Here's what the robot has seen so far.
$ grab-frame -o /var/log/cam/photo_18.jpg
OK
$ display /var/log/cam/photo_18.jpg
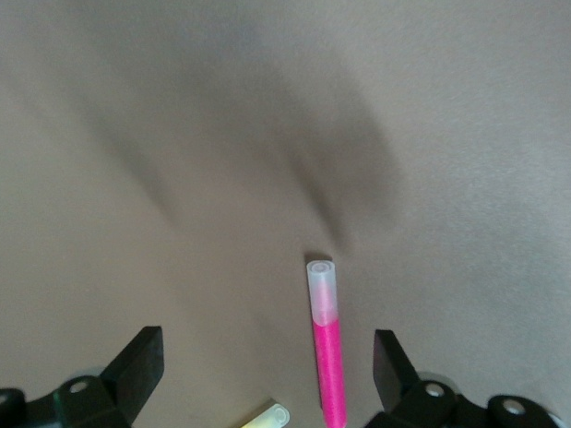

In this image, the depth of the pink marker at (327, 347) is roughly 21.5 cm.
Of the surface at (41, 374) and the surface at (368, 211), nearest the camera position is the surface at (368, 211).
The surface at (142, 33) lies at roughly 17.5 cm from the camera.
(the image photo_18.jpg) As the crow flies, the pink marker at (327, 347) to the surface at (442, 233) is 9.6 cm.
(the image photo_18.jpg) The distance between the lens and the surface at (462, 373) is 21.1 cm.
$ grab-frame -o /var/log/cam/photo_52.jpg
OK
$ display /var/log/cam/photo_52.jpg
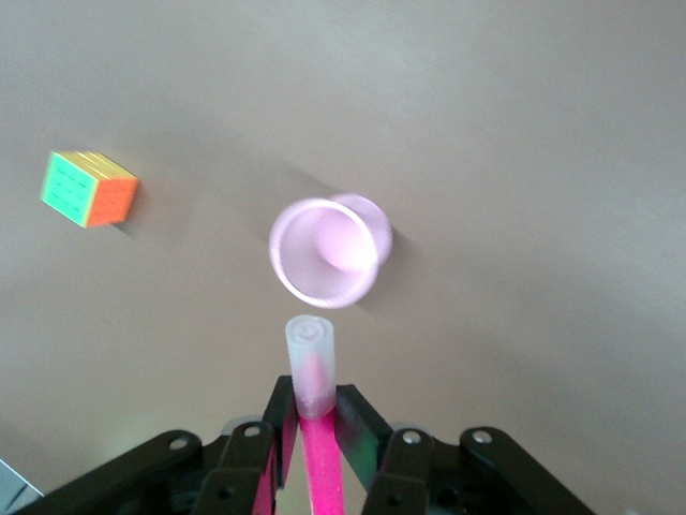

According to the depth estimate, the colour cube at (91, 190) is 43.7 cm from the camera.
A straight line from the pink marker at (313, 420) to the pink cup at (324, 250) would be 29.7 cm long.
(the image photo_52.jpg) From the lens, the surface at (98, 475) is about 10.0 cm away.
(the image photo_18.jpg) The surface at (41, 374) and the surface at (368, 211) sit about 32.8 cm from each other.
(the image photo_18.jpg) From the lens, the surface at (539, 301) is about 18.1 cm away.
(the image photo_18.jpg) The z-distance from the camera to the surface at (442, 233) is 18.0 cm.
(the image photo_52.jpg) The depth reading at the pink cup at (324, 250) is 43.6 cm.
